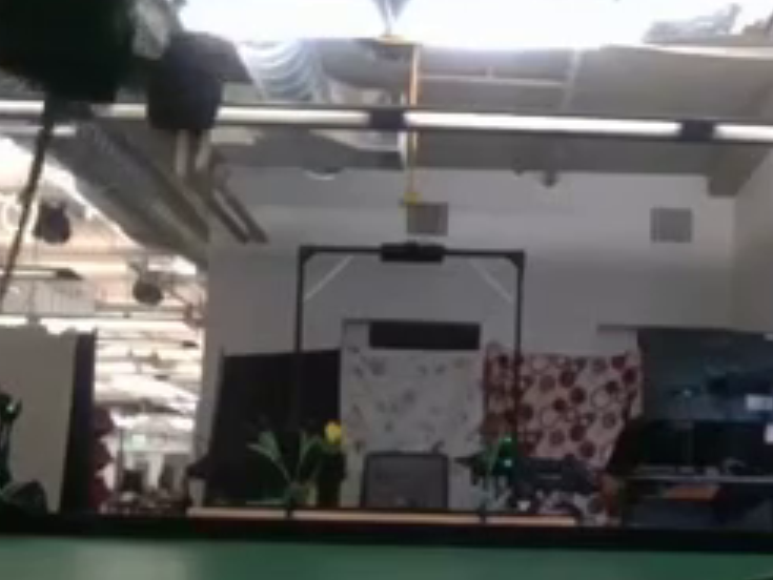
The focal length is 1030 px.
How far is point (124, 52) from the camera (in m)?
0.621
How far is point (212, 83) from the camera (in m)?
0.635
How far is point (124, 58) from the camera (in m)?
0.620
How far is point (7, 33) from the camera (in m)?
0.600
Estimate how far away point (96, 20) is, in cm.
55.1
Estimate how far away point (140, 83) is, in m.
0.629
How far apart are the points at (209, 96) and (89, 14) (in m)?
0.101
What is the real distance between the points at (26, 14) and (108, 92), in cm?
9.0
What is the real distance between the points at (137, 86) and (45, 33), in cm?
7.1
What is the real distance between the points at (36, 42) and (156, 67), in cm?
7.0
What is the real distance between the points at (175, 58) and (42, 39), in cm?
7.9
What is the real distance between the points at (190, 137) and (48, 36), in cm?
10.0
